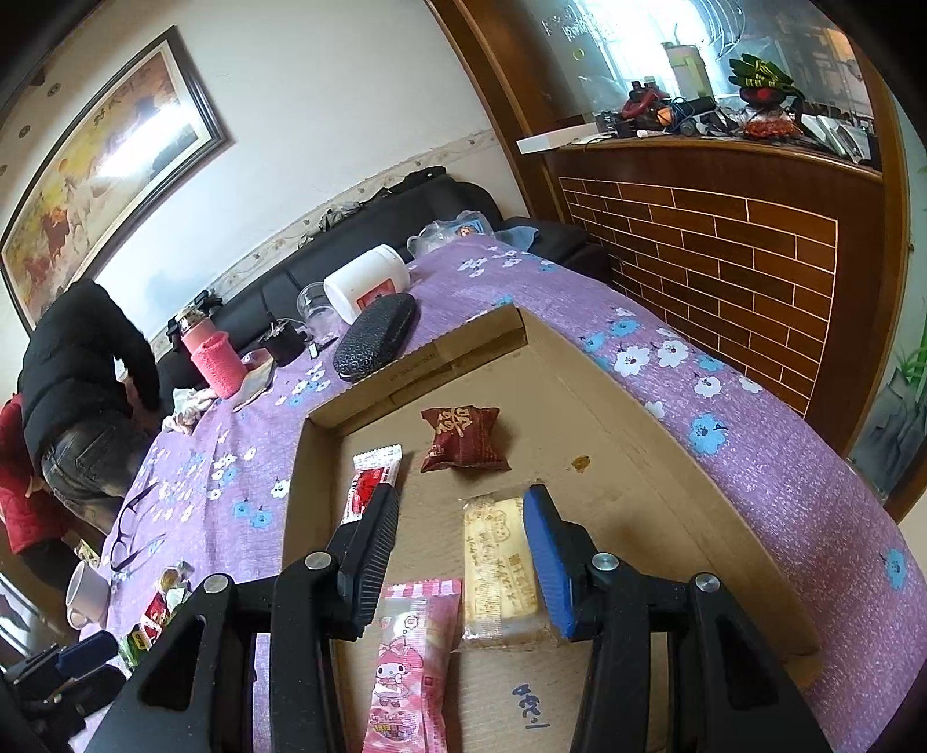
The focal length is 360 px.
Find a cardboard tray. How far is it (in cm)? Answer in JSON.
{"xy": [645, 500], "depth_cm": 15.9}
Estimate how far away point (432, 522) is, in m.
0.203
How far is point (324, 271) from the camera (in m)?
1.372
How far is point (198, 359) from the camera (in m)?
0.518
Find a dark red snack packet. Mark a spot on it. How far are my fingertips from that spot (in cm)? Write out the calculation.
Where the fingertips would meet: at (460, 498), depth: about 12.9 cm
Dark red snack packet: at (462, 430), depth: about 20.9 cm
Forward = object depth - fingertip depth = 20.9 - 12.9 = 8.0 cm
Right of the fingertips: about 0.1 cm
Down from the fingertips: about -1.9 cm
Total distance = sqrt(forward^2 + right^2 + down^2) = sqrt(8.0^2 + 0.1^2 + (-1.9)^2) = 8.2 cm
